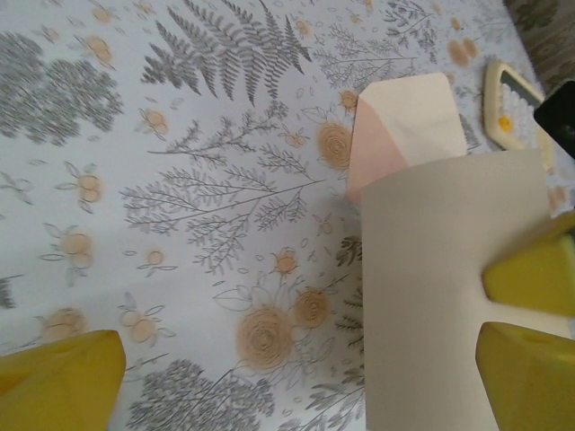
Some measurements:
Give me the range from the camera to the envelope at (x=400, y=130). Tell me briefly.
Around 14.1 inches.
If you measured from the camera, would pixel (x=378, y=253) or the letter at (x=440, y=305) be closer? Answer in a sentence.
The letter at (x=440, y=305) is closer to the camera.
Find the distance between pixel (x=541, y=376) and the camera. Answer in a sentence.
I'd estimate 2.8 inches.
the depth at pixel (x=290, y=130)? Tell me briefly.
Looks like 11.4 inches.
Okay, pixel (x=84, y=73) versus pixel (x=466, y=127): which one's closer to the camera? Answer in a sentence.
Pretty sure it's pixel (x=84, y=73).
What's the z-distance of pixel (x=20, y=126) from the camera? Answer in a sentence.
That's 7.7 inches.
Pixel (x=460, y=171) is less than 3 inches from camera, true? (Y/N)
N
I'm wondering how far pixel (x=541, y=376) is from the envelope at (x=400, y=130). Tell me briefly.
Around 12.5 inches.
